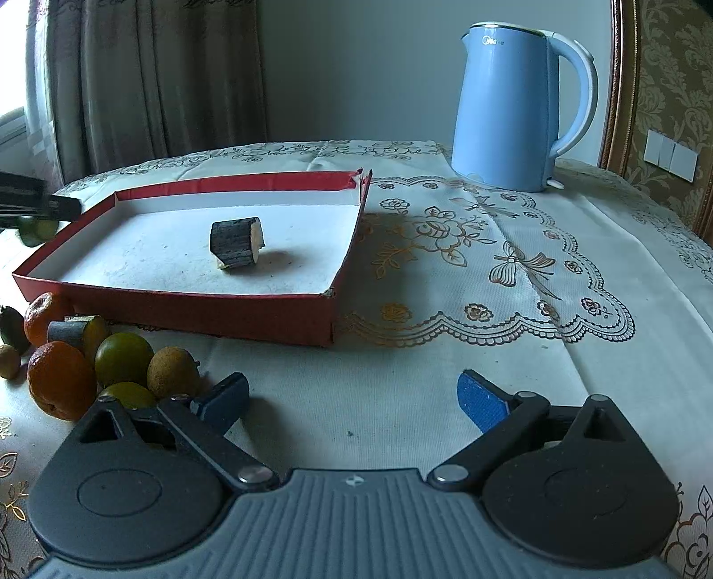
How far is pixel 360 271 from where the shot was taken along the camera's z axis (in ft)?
0.78

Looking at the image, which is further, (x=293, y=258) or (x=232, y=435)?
(x=293, y=258)

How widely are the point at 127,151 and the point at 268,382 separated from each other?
0.96m

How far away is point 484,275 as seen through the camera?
0.23m

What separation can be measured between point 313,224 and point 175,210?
17.7cm

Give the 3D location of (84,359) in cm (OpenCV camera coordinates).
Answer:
(-14.2, 3.3, 13.3)

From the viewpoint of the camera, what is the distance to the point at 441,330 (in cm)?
19.0

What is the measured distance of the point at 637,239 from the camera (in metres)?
0.30

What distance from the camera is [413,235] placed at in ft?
0.92

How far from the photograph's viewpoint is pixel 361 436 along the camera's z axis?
0.453 ft

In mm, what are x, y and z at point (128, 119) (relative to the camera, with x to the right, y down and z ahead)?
(-652, -515, 701)

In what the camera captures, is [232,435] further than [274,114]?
No

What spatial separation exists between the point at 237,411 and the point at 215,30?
4.388ft

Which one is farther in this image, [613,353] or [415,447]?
[613,353]

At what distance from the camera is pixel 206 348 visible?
0.18 metres

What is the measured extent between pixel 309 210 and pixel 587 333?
0.26 meters

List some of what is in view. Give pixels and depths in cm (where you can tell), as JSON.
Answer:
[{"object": "blue electric kettle", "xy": [517, 107], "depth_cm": 33.5}, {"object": "green chunk", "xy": [38, 230]}, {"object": "brownish fruit", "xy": [172, 372], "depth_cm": 13.7}, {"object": "green citrus", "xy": [123, 359], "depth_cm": 13.6}, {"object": "embroidered cream cloth", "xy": [468, 267], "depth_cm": 24.2}]

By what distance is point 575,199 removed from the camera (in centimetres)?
38.2
